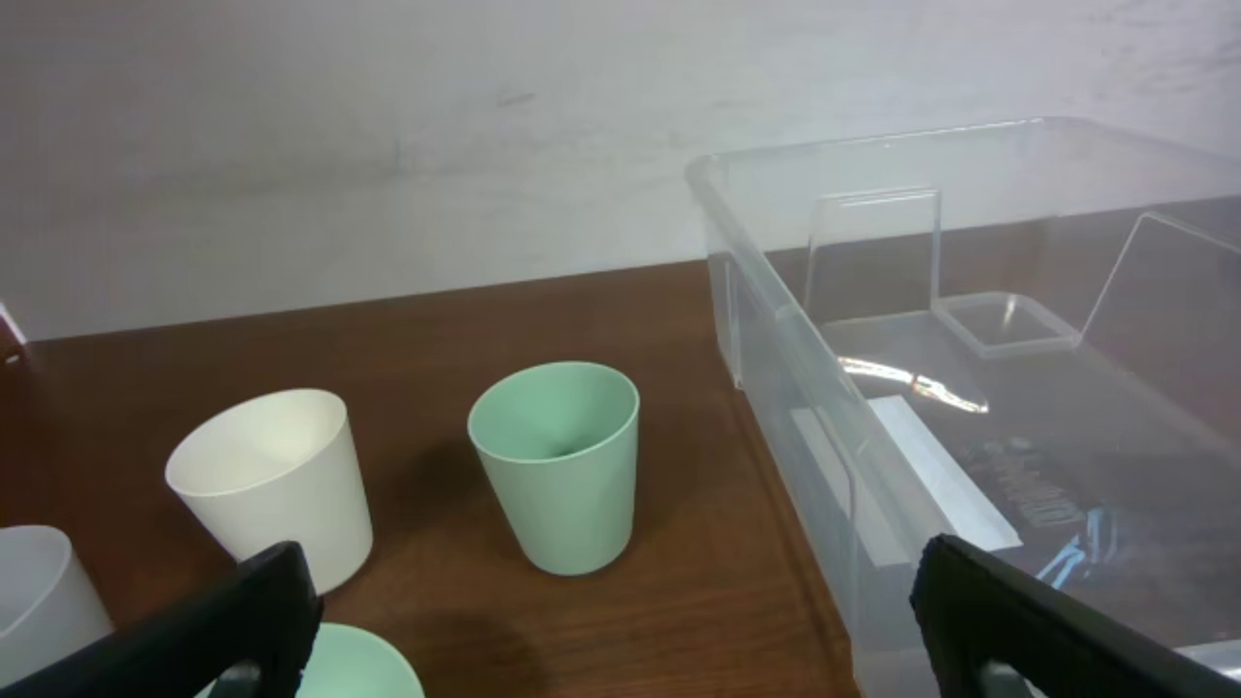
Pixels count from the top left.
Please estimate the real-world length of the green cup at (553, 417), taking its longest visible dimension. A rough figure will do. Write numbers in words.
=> ten centimetres
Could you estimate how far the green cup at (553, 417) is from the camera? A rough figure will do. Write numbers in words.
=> thirty-three centimetres
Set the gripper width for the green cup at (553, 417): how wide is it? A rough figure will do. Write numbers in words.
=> seven centimetres
